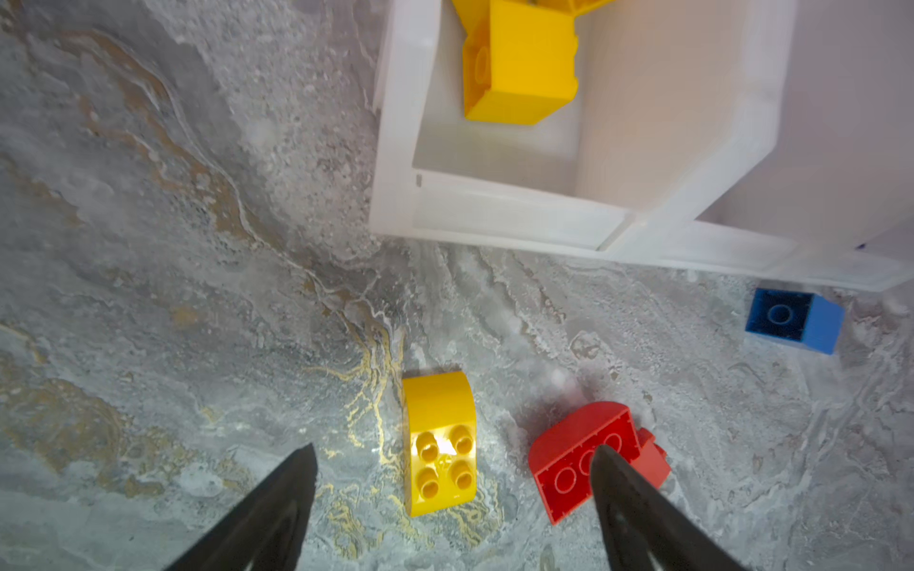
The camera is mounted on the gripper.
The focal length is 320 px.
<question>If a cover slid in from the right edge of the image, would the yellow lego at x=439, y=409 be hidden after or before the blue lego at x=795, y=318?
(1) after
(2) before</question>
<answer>(1)</answer>
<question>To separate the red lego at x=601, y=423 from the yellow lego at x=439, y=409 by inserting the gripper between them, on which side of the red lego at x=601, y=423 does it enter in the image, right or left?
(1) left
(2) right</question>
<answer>(1)</answer>
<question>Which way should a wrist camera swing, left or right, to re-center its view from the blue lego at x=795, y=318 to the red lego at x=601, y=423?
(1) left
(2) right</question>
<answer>(1)</answer>
